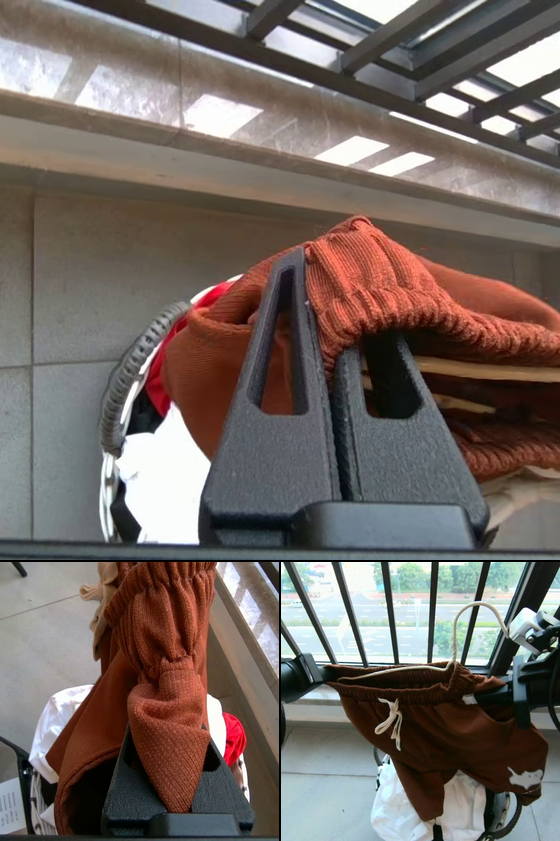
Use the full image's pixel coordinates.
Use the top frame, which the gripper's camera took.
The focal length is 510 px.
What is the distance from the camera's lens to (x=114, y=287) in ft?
2.543

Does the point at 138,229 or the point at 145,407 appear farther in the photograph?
the point at 138,229

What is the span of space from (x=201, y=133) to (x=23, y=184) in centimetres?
31.2

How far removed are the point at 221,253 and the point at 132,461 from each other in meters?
0.525

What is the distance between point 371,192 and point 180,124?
0.363 meters

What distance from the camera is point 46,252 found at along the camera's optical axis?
2.381 ft

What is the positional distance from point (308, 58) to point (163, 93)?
17.6cm

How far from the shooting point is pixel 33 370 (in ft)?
2.283

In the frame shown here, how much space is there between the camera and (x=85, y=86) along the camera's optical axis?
1.646ft

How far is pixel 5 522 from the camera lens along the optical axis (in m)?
0.654

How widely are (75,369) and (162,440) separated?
0.374m

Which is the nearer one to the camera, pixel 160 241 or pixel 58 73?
pixel 58 73

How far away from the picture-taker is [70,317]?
2.406ft

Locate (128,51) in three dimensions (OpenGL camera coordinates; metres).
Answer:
(-0.162, 0.243, -0.535)

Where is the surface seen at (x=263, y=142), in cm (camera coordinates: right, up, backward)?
(-2.2, 17.0, -62.5)

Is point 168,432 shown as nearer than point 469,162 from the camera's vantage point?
Yes

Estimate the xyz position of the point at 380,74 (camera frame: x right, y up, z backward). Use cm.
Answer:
(13.1, 26.9, -66.4)

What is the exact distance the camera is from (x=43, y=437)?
2.279 feet

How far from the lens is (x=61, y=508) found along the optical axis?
0.698m

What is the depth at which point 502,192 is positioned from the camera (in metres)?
0.910

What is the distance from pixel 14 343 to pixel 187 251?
0.300 meters
